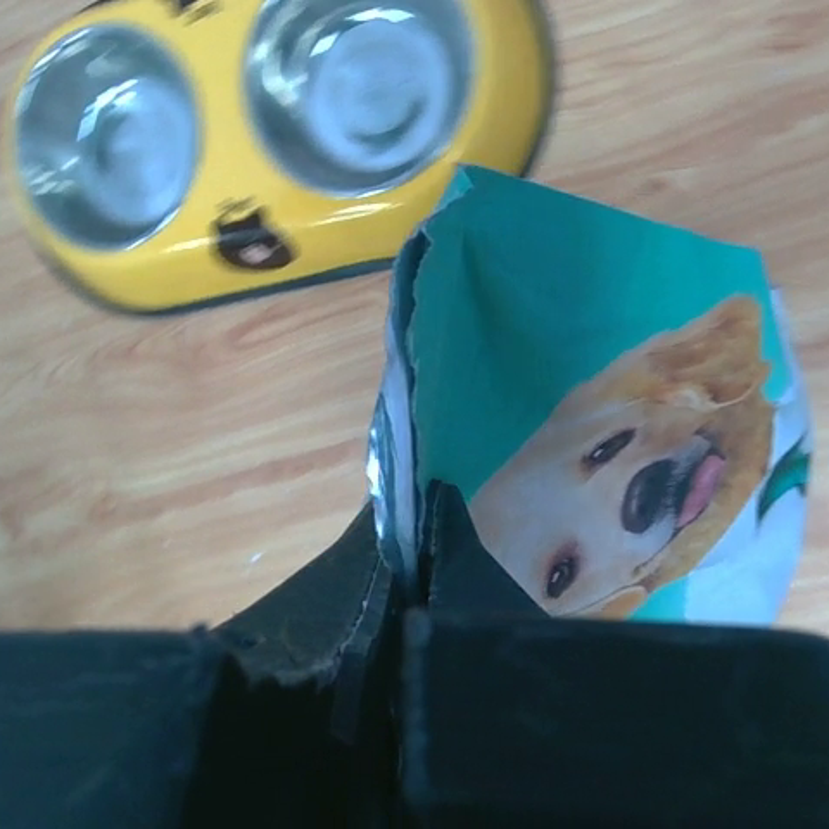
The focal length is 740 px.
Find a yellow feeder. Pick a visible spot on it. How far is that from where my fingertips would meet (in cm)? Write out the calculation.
Where the fingertips would meet: at (407, 500), depth ≈ 14.9 cm
Yellow feeder: at (237, 137), depth ≈ 43.9 cm
Ahead = object depth - fingertip depth = 43.9 - 14.9 = 29.0 cm
Right of the fingertips ≈ -11.3 cm
Down from the fingertips ≈ -18.1 cm
Straight-line distance = √(ahead² + right² + down²) = √(29.0² + (-11.3)² + (-18.1)²) = 36.0 cm
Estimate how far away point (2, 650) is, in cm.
3.4
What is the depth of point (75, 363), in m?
0.538
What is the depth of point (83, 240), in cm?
47.7
